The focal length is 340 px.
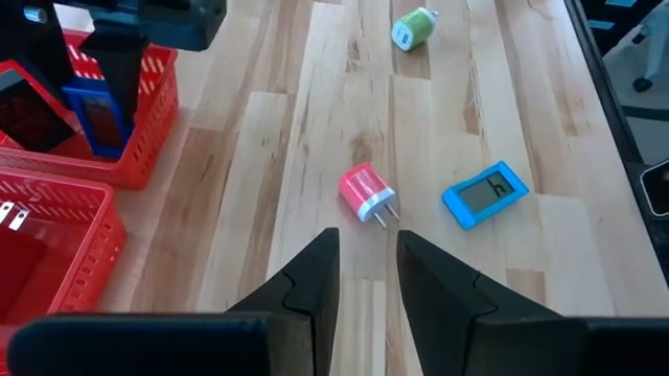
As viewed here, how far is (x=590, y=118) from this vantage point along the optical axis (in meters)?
0.34

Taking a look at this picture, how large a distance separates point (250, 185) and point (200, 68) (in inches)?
5.57

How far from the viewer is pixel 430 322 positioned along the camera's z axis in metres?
0.08

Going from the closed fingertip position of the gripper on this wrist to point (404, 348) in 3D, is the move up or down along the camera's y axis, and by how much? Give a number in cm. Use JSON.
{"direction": "down", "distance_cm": 8.9}

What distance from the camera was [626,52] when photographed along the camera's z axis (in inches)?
65.19

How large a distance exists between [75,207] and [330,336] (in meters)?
0.23

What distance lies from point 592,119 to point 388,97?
0.694 feet

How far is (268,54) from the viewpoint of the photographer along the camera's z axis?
13.57 inches

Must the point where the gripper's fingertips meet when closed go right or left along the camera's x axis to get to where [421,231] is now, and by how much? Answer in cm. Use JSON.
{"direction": "right", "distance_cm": 5.8}

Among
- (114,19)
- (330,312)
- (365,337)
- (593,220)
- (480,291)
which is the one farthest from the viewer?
(593,220)

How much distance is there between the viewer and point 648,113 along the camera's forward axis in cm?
147.7

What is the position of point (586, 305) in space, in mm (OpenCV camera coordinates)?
(191, 88, 255)

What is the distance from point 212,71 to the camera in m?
0.33

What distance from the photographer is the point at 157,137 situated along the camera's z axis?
26.9cm

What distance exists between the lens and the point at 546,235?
279mm

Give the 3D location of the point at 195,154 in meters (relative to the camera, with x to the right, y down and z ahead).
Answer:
(-0.119, -0.031, 0.286)

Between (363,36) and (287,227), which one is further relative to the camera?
(363,36)

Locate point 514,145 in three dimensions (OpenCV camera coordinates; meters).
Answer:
(0.169, -0.042, 0.319)

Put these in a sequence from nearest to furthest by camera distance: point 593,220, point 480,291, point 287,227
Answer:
1. point 480,291
2. point 287,227
3. point 593,220

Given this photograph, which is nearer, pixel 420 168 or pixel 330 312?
pixel 330 312

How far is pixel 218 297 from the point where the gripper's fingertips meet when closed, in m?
0.17

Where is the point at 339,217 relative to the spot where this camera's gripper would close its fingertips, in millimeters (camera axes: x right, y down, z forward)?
(-8, 3, 161)

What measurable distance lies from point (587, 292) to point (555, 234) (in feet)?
0.16

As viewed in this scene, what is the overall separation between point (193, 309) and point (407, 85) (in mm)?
276

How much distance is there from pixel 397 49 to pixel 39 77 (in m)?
0.31

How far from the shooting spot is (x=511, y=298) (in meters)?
0.06
